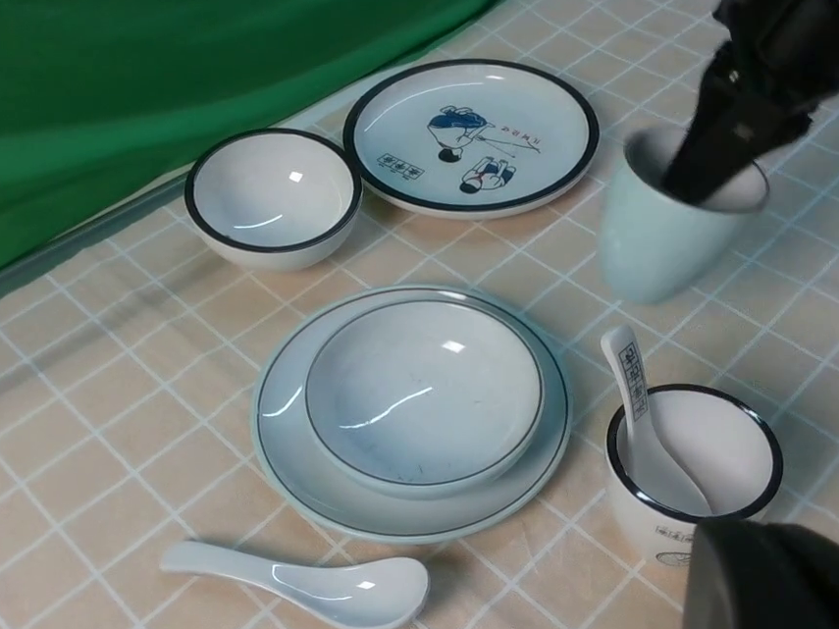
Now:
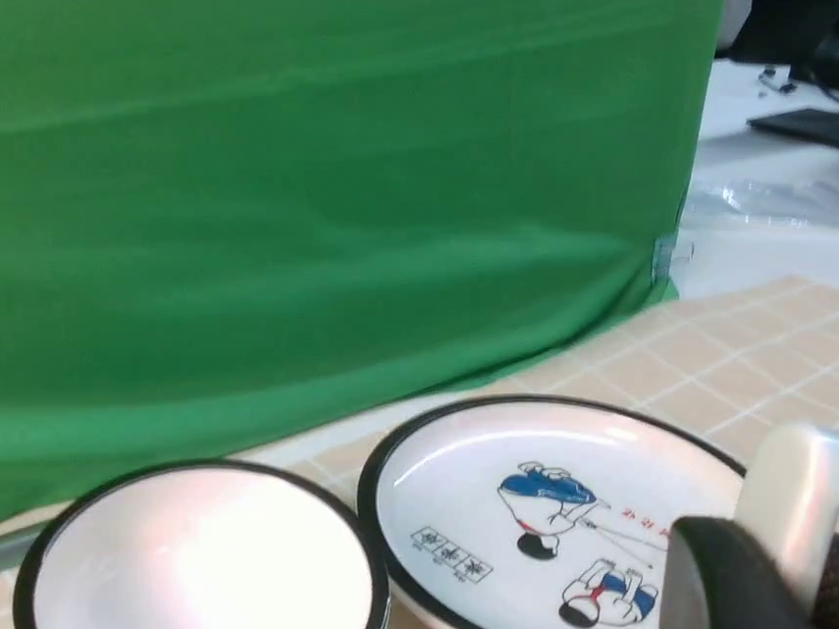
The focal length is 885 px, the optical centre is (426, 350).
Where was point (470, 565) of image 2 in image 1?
[411, 170]
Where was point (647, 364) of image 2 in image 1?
[533, 23]
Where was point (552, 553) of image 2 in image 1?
[458, 158]
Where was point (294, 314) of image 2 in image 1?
[286, 31]
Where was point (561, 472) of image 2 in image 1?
[467, 109]
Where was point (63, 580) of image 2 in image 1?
[205, 200]
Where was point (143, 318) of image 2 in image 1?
[198, 51]
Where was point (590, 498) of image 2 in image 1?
[483, 123]
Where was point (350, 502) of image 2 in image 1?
[340, 145]
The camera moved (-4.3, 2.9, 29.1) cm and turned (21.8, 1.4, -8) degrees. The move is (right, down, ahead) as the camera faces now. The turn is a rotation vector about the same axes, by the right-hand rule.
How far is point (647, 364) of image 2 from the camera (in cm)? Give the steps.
Match in image 1: (533, 23)
Lens distortion: small
With the camera's turn undone = (533, 23) rotated by (-21.8, -1.4, 8) degrees = (524, 388)
Shift in x = 524 - 647 = -123 px
Pixels from centre = 524 - 426 = 98 px
Depth = (focal length · move right - pixels from centre · move ahead) / shift = (885 · (-4.3) - 98 · 29.1) / (-123) = (-3805.5 - 2851.8) / (-123) = -6657.3 / (-123) = 54.1 cm
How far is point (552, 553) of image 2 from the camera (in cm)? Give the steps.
Match in image 1: (458, 158)
Lens distortion: small
With the camera's turn undone = (458, 158) rotated by (-21.8, -1.4, 8) degrees = (439, 503)
Shift in x = 439 - 552 = -113 px
Pixels from centre = 439 - 426 = 13 px
Depth = (focal length · move right - pixels from centre · move ahead) / shift = (885 · (-4.3) - 13 · 29.1) / (-113) = (-3805.5 - 378.3) / (-113) = -4183.8 / (-113) = 37.0 cm
